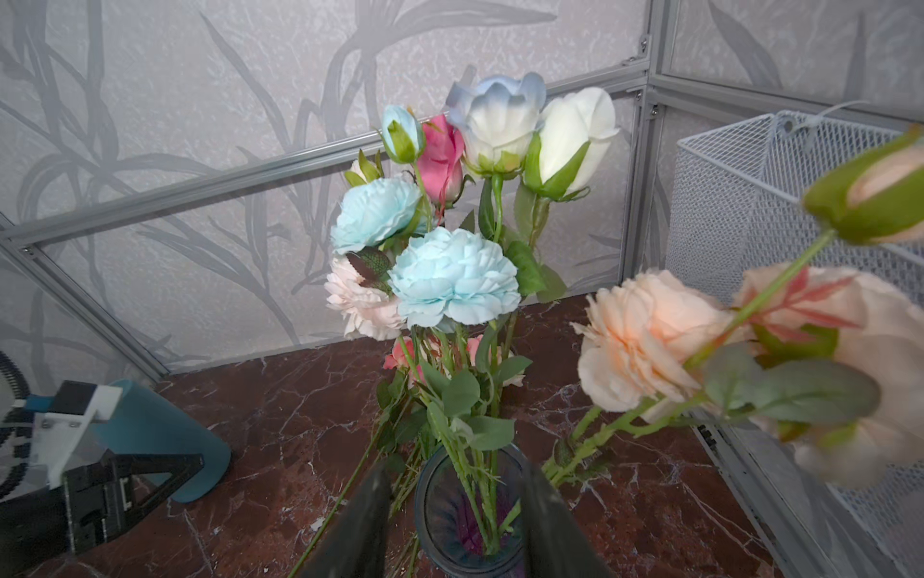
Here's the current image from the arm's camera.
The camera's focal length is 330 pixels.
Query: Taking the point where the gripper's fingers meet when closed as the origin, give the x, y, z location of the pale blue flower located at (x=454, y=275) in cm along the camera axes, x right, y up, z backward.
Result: (0.3, 5.8, -8.3)
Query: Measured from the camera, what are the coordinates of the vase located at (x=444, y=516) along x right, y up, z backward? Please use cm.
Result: (-0.5, -18.0, -27.8)
